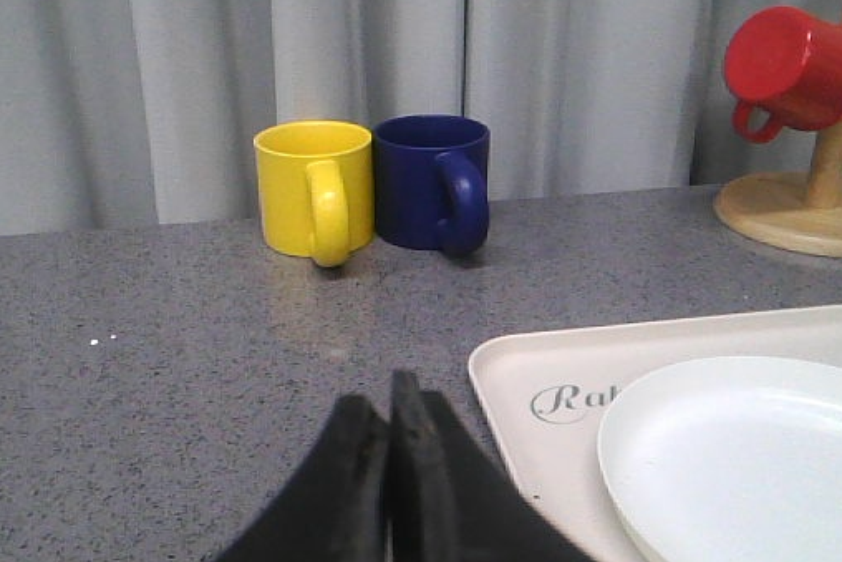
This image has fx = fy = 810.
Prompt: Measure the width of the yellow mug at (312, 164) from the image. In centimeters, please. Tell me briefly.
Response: About 8.4 cm across.

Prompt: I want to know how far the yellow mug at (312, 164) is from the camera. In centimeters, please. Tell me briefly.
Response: Depth: 56.6 cm.

